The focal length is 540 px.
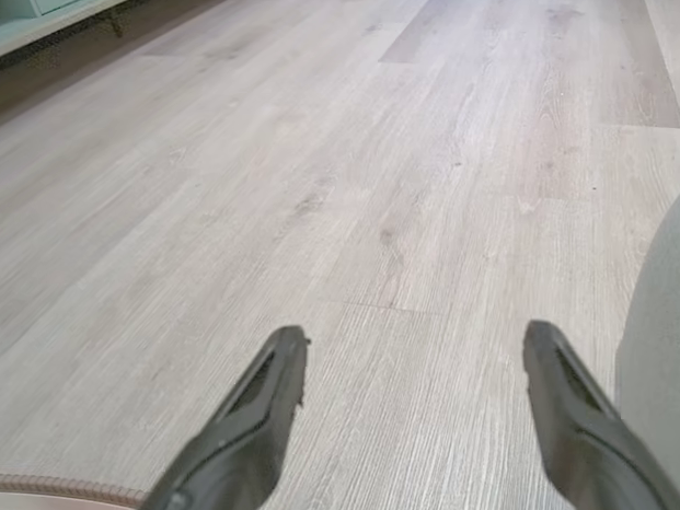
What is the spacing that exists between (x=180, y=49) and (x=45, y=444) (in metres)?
1.319

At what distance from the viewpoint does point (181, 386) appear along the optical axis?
2.162ft

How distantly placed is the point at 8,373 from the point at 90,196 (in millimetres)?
408

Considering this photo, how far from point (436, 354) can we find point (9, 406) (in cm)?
49.9

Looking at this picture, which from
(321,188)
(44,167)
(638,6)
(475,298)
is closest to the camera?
(475,298)

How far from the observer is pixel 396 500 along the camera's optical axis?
509mm

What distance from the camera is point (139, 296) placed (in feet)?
2.621

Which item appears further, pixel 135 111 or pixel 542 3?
pixel 542 3

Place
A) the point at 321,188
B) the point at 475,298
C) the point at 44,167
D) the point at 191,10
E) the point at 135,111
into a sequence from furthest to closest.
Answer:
the point at 191,10 → the point at 135,111 → the point at 44,167 → the point at 321,188 → the point at 475,298

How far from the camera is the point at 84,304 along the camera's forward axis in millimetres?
800

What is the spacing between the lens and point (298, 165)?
40.63 inches

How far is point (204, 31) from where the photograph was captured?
1.782m

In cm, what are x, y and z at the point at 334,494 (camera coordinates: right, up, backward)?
(-0.4, -22.9, -52.5)

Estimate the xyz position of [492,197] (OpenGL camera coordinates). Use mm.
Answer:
(251, 93, -874)

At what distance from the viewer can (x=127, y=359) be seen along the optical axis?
708 mm

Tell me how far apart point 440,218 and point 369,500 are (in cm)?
46.1

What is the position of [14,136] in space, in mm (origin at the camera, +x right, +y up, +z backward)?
(-721, 265, -1302)

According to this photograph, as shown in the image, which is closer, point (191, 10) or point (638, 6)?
point (638, 6)

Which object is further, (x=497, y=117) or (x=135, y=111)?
(x=135, y=111)

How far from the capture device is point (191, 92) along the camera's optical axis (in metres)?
1.381

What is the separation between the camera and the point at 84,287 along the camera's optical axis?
0.833m

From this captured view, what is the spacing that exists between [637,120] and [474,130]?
0.324m

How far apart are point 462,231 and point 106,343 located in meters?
0.509
